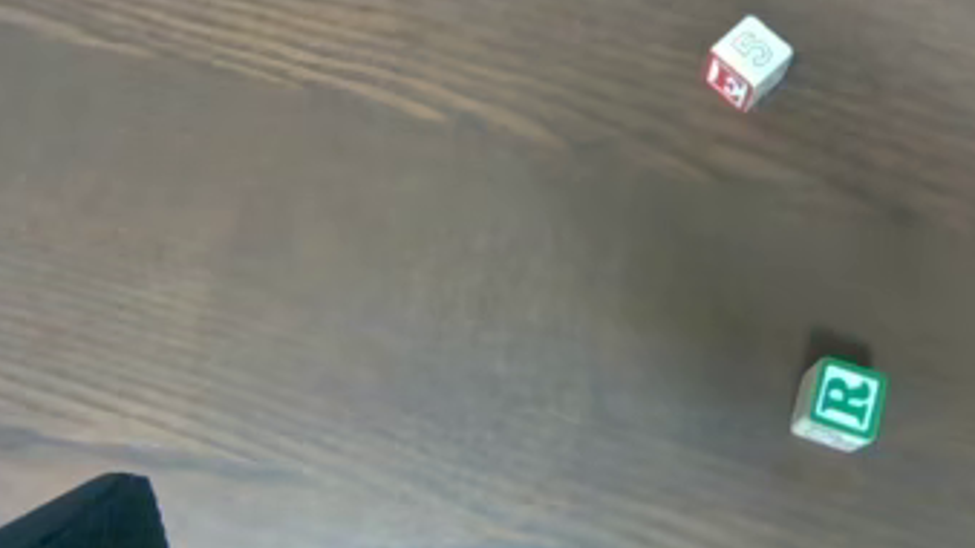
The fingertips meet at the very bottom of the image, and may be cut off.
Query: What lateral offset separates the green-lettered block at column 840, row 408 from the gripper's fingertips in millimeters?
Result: Right 107 mm
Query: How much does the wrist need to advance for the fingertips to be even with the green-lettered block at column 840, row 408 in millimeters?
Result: About 244 mm
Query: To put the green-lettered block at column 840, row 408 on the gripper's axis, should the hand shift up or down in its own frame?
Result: Down
